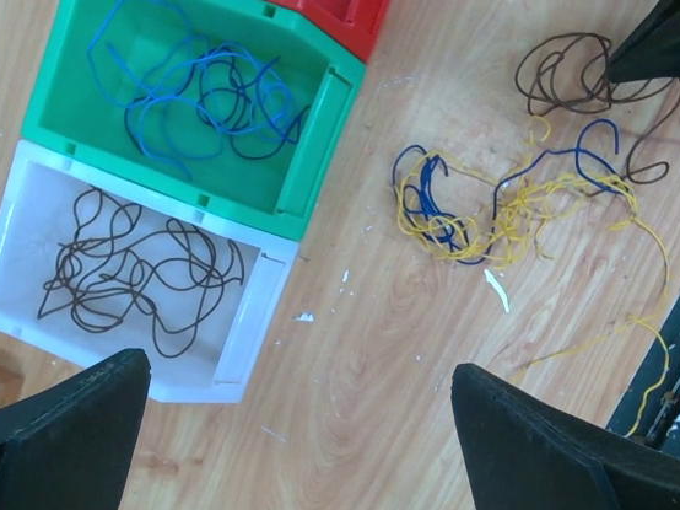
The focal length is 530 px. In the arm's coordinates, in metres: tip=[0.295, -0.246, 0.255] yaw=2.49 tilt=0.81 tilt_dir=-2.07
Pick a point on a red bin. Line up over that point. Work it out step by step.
Red bin: pixel (361, 25)
Spot straight below the gripper: (352, 303)
Gap right in the image: about 0.004 m
Gap up in the image: about 0.175 m
Image right, in the arm's axes = (cos(yaw), sin(yaw)) = (cos(2.49), sin(2.49)) = (-0.795, 0.606)
Image up, in the arm's axes = (-sin(yaw), cos(yaw)) = (-0.606, -0.795)
Move = gap right * image right + gap up * image up = 0.004 * (-0.795, 0.606) + 0.175 * (-0.606, -0.795) = (-0.109, -0.137) m
Goal = tip + move = (0.295, -0.246) + (-0.109, -0.137) = (0.186, -0.383) m
Distance to move = sqrt((-0.109)^2 + (-0.137)^2) = 0.175 m
Lined up already (within 0.02 m)? 0.175 >= 0.02, so no
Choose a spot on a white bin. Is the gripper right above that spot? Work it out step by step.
White bin: pixel (198, 377)
Spot straight below the gripper: (352, 303)
Gap right in the image: about -0.100 m
Gap up in the image: about -0.050 m
Image right, in the arm's axes = (cos(yaw), sin(yaw)) = (cos(2.49), sin(2.49)) = (-0.795, 0.606)
Image up, in the arm's axes = (-sin(yaw), cos(yaw)) = (-0.606, -0.795)
Move = gap right * image right + gap up * image up = -0.100 * (-0.795, 0.606) + (-0.050) * (-0.606, -0.795) = (0.110, -0.021) m
Goal = tip + move = (0.295, -0.246) + (0.110, -0.021) = (0.405, -0.267) m
Distance to move = sqrt(0.110^2 + (-0.021)^2) = 0.112 m
Lined up (within 0.02 m)? 0.112 >= 0.02, so no
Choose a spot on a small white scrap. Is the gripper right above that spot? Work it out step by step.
Small white scrap: pixel (491, 279)
Spot straight below the gripper: (352, 303)
Gap right in the image: about 0.095 m
Gap up in the image: about 0.020 m
Image right, in the arm's axes = (cos(yaw), sin(yaw)) = (cos(2.49), sin(2.49)) = (-0.795, 0.606)
Image up, in the arm's axes = (-sin(yaw), cos(yaw)) = (-0.606, -0.795)
Move = gap right * image right + gap up * image up = 0.095 * (-0.795, 0.606) + 0.020 * (-0.606, -0.795) = (-0.088, 0.042) m
Goal = tip + move = (0.295, -0.246) + (-0.088, 0.042) = (0.207, -0.204) m
Distance to move = sqrt((-0.088)^2 + 0.042^2) = 0.098 m
Lined up (within 0.02 m)? 0.098 >= 0.02, so no
